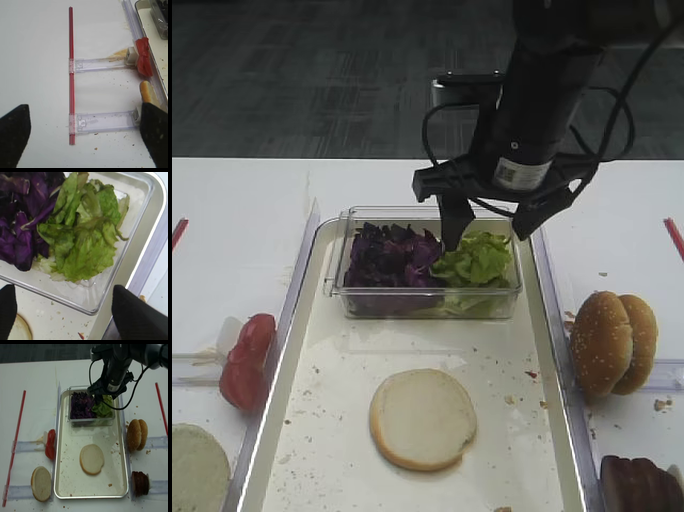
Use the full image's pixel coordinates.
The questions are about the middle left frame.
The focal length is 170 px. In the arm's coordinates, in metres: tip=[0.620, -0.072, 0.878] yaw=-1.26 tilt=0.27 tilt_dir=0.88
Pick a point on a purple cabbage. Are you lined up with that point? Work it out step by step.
Purple cabbage: pixel (4, 217)
Going straight down, the gripper lands at: (72, 274)
Error right in the image ≈ -0.075 m
Error up in the image ≈ 0.057 m
Image right, in the arm's axes = (cos(yaw), sin(yaw)) = (cos(-1.26), sin(-1.26)) = (0.306, -0.952)
Image up, in the arm's axes = (-sin(yaw), cos(yaw)) = (0.952, 0.306)
Move = error right · image right + error up · image up = -0.075 · (0.306, -0.952) + 0.057 · (0.952, 0.306) = (0.031, 0.089) m
Goal = tip + move = (0.620, -0.072) + (0.031, 0.089) = (0.651, 0.017) m
Length of the move = √(0.031² + 0.089²) = 0.094 m
Lined up (within 0.02 m)? 0.094 ≥ 0.02, so no
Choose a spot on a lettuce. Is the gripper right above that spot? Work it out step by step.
Lettuce: pixel (84, 242)
Going straight down, the gripper lands at: (72, 274)
Error right in the image ≈ 0.012 m
Error up in the image ≈ 0.035 m
Image right, in the arm's axes = (cos(yaw), sin(yaw)) = (cos(-1.26), sin(-1.26)) = (0.306, -0.952)
Image up, in the arm's axes = (-sin(yaw), cos(yaw)) = (0.952, 0.306)
Move = error right · image right + error up · image up = 0.012 · (0.306, -0.952) + 0.035 · (0.952, 0.306) = (0.037, -0.001) m
Goal = tip + move = (0.620, -0.072) + (0.037, -0.001) = (0.657, -0.073) m
Length of the move = √(0.037² + (-0.001)²) = 0.037 m
Lined up (within 0.02 m)? 0.037 ≥ 0.02, so no
